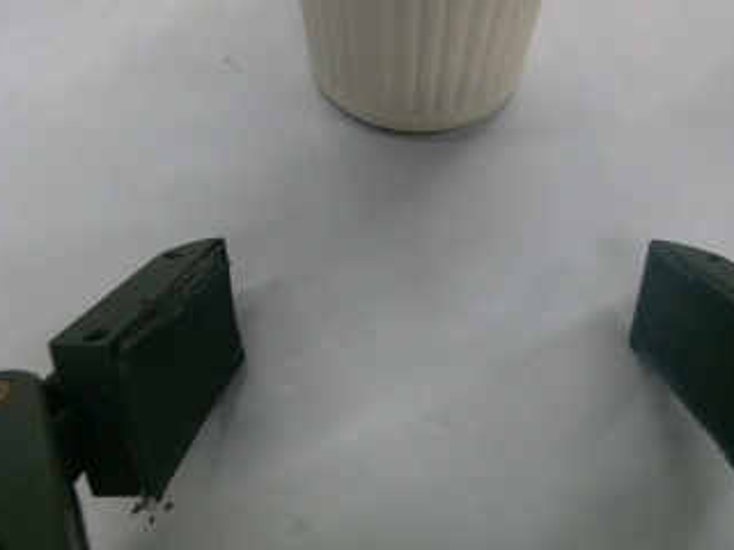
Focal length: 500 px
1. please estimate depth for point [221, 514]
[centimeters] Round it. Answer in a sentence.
The range from the camera to point [221, 514] is 9 cm.
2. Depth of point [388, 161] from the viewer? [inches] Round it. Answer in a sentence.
Point [388, 161] appears at a camera distance of 5 in.
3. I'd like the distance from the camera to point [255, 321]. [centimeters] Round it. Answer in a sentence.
Point [255, 321] has a depth from the camera of 11 cm.
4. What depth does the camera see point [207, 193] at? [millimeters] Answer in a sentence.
Point [207, 193] lies at roughly 120 mm from the camera.
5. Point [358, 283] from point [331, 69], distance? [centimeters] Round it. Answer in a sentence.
Point [358, 283] and point [331, 69] sit about 5 cm from each other.
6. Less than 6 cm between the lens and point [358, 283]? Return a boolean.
false
